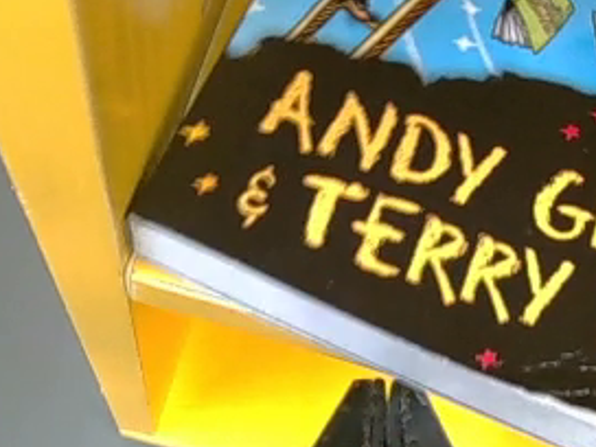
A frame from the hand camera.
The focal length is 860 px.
Input: Next, the distance between the spot at (x=277, y=233) and the spot at (x=441, y=268).
A) 2.4 centimeters B) 1.3 centimeters
Output: A
Input: What's the z-distance of the spot at (x=49, y=119) from the camera?
A) 22.1 centimeters B) 15.0 centimeters C) 10.2 centimeters D) 32.7 centimeters
Output: C
Input: From where this photo was taken, how far away is the spot at (x=321, y=62)?
A) 27.4 centimeters B) 13.6 centimeters C) 3.3 centimeters D) 6.7 centimeters
Output: B
